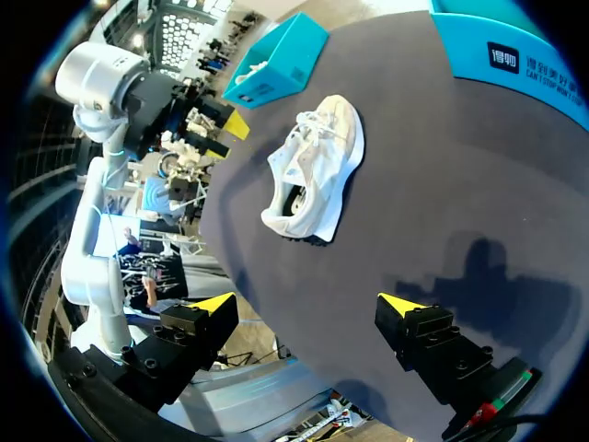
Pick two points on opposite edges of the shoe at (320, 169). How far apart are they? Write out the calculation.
Physical size ≈ 13.1 cm
Opposite edges: (274, 152), (347, 179)
Apparent size = √((347 - 274)² + (179 - 152)²) = 78 px
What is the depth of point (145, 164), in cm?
345.0
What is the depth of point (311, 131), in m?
0.275
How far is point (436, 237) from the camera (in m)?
0.225
